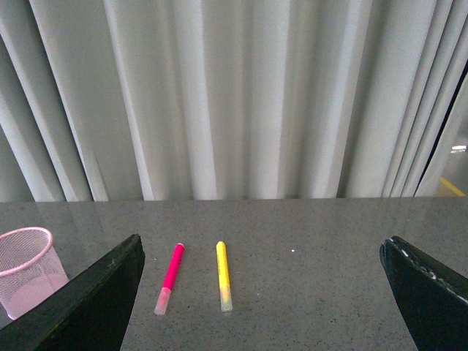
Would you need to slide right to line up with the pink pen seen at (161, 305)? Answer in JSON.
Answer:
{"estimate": false}
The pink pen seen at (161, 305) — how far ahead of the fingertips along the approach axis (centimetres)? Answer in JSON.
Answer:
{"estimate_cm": 18.9}
